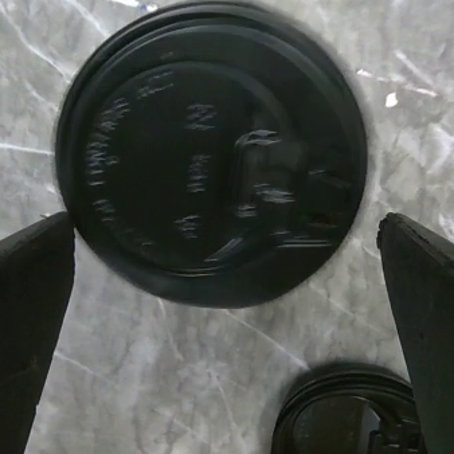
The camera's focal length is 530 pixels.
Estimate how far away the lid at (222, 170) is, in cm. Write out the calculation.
Actual span ≈ 8.4 cm
Opposite edges: (136, 20), (290, 289)
Apparent span = sqrt((290 - 136)^2 + (289 - 20)^2) = 310 px
Depth = focal length * actual span / apparent span = 530 * 8.4 / 310 = 14.4 cm
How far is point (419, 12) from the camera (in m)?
0.245
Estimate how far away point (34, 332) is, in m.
0.121
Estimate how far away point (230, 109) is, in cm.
13.7
